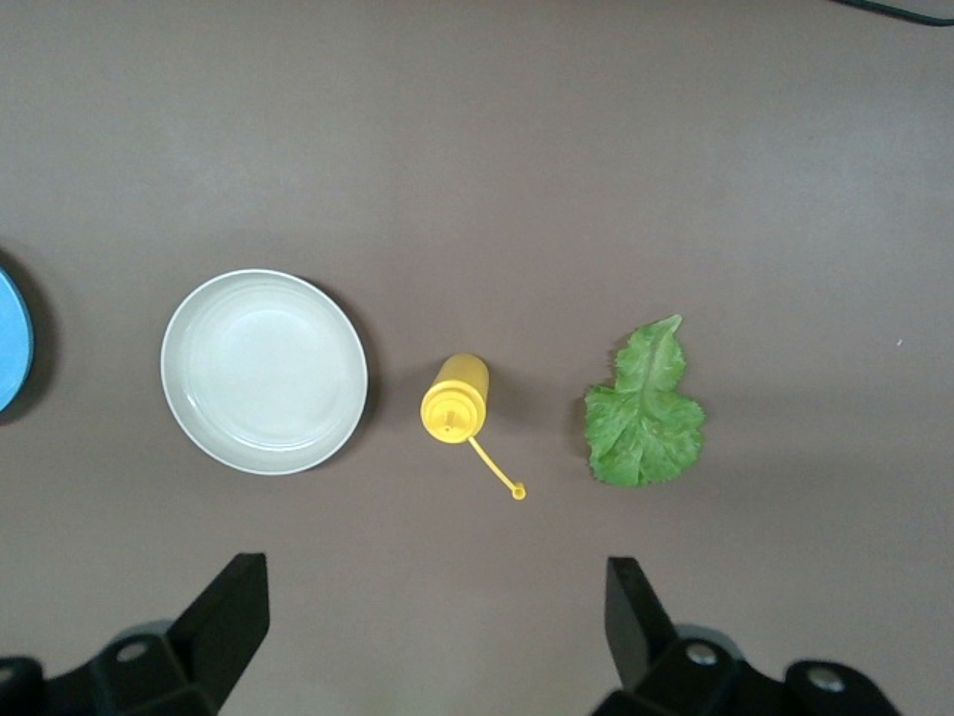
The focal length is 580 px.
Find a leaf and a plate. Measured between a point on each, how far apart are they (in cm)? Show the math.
Leaf: at (644, 436), depth ≈ 54.4 cm
Plate: at (263, 354), depth ≈ 55.9 cm
Offset across the image ≈ 37.4 cm
Depth offset = 55.9 - 54.4 = 1.5 cm
Total distance = √(offset across the image² + depth offset²) = √(37.4² + 1.5²) = 37.4 cm
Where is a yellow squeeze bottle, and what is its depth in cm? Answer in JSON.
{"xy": [455, 402], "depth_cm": 41.1}
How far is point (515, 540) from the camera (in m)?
0.59
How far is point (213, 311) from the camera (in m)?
0.55
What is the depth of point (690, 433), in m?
0.54
